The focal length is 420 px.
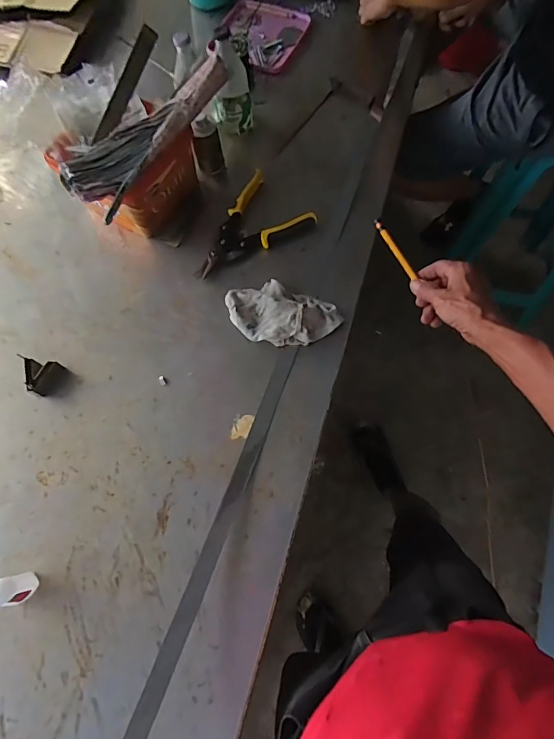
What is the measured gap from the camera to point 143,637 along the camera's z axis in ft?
1.82

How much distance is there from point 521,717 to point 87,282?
0.78m

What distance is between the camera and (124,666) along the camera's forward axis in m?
0.54

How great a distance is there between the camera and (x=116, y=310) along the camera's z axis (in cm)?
72.1

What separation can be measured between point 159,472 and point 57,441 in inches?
6.72

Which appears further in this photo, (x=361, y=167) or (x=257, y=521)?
(x=361, y=167)

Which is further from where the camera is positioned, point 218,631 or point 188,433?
point 188,433

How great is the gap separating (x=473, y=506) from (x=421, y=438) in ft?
0.84

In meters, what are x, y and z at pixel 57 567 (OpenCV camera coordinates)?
(-0.310, 0.279, 0.594)

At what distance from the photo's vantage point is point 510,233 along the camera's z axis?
1.58m

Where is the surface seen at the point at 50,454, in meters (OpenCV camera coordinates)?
(-0.347, 0.130, 0.645)

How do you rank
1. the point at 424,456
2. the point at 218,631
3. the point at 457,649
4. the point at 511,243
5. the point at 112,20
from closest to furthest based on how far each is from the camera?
the point at 457,649
the point at 218,631
the point at 112,20
the point at 424,456
the point at 511,243

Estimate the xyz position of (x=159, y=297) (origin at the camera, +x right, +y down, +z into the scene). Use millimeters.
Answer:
(-200, -123, 720)

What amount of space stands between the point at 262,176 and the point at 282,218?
99 millimetres

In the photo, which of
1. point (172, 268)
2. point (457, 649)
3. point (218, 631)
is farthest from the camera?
point (172, 268)

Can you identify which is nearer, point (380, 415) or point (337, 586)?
point (337, 586)

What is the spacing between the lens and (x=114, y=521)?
60.6 cm

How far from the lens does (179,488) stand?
62.0 cm

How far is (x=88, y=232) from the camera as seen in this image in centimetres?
76.6

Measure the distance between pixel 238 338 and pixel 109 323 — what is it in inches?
8.94

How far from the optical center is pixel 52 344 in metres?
0.70

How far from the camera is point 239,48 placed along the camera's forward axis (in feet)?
2.75

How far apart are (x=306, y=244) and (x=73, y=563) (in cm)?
61.9
